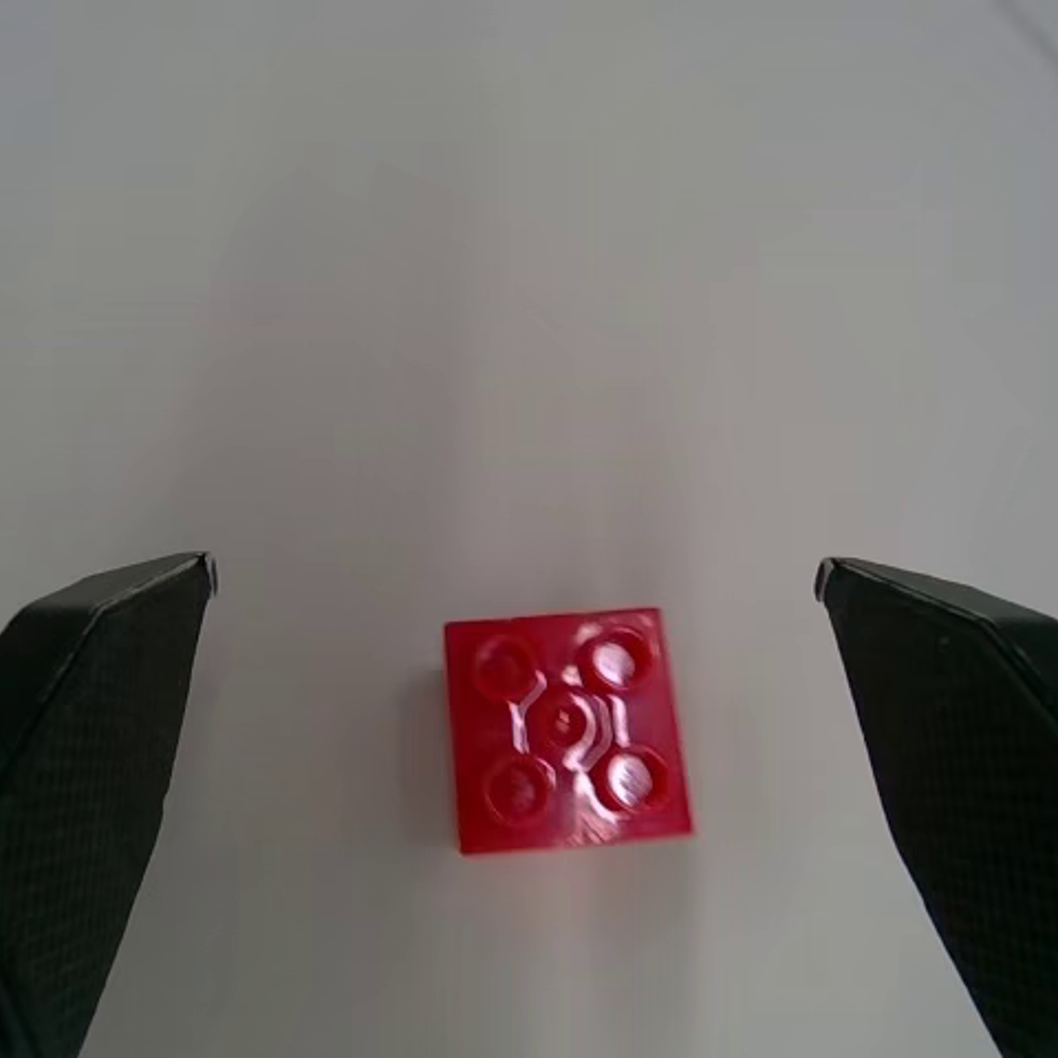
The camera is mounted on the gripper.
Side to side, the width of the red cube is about 31 mm.
